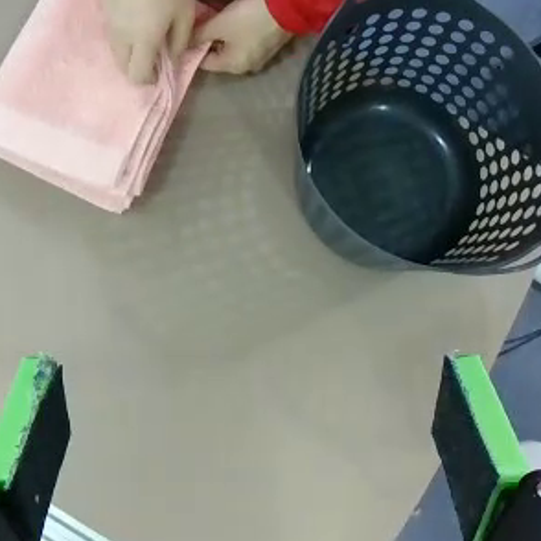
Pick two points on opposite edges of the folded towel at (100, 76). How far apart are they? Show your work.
Actual size ~ 18.6 cm
Opposite edges: (18, 36), (175, 114)
Apparent size = sqrt((175 - 18)**2 + (114 - 36)**2) = 175 px
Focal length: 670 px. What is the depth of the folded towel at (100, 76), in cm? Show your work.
Depth = focal length * actual size / apparent size = 670 * 18.6 / 175 = 71.2 cm
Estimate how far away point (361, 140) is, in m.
0.711
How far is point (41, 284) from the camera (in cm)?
68.3
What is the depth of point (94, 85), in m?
0.662
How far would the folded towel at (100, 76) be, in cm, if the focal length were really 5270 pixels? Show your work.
Depth = focal length * actual size / apparent size = 5270 * 18.6 / 175 = 560.1 cm
